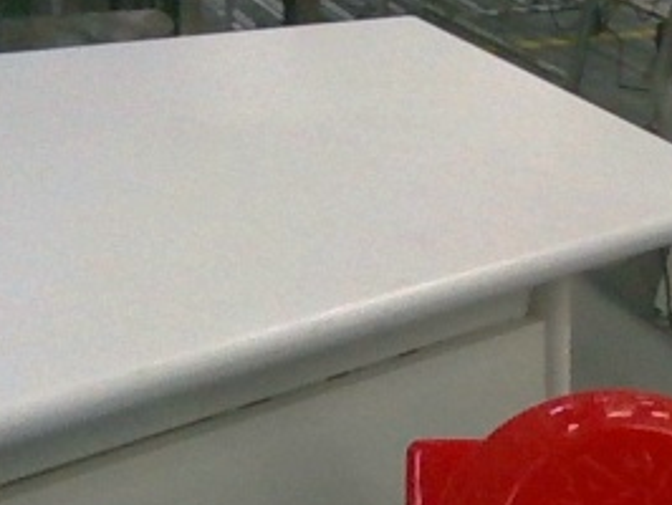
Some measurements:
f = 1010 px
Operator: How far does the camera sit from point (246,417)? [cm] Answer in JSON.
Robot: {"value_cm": 72.7}
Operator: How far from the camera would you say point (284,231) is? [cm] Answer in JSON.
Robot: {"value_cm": 67.7}
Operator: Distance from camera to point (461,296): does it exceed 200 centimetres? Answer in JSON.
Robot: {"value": false}
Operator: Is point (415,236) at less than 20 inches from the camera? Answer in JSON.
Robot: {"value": false}
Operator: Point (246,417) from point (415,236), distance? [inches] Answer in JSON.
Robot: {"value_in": 7.0}
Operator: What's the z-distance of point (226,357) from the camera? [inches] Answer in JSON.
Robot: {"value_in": 21.8}
